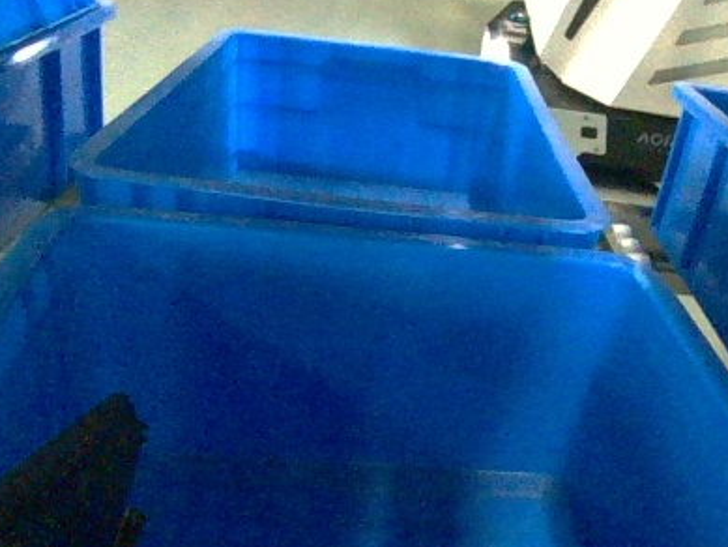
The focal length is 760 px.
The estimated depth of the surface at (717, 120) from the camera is 68 centimeters.
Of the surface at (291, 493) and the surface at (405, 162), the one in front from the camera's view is the surface at (291, 493).
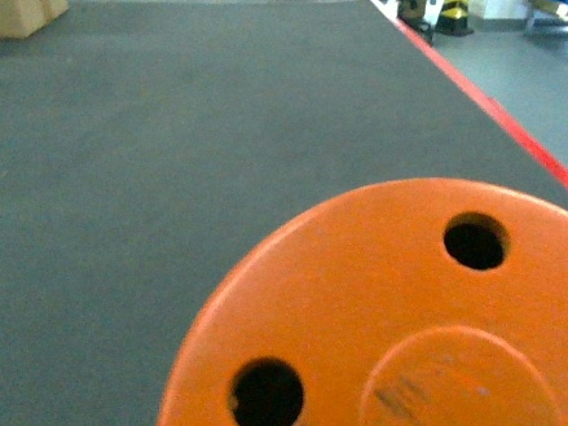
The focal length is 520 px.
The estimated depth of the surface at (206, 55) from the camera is 97 centimeters.
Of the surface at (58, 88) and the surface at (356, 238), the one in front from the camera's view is the surface at (356, 238).
